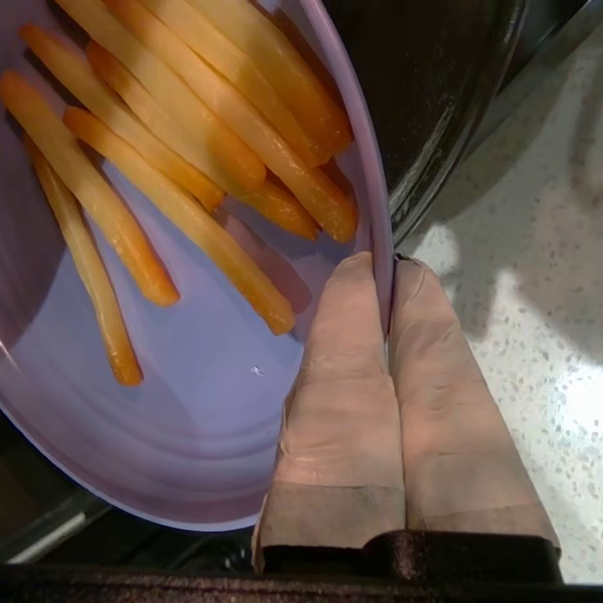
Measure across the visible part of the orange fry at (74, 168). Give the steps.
Actual size ≈ 8.8 cm
Edges: (4, 73), (173, 302)
Apparent size = √((173 - 4)² + (302 - 73)²) = 285 px
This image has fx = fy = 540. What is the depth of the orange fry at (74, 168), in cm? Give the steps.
Depth = focal length · actual size / apparent size = 540 · 8.8 / 285 = 16.7 cm
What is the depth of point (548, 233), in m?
0.189
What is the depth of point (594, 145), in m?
0.174
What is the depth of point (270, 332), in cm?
15.8
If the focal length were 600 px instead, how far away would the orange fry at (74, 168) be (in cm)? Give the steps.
Depth = focal length · actual size / apparent size = 600 · 8.8 / 285 = 18.5 cm
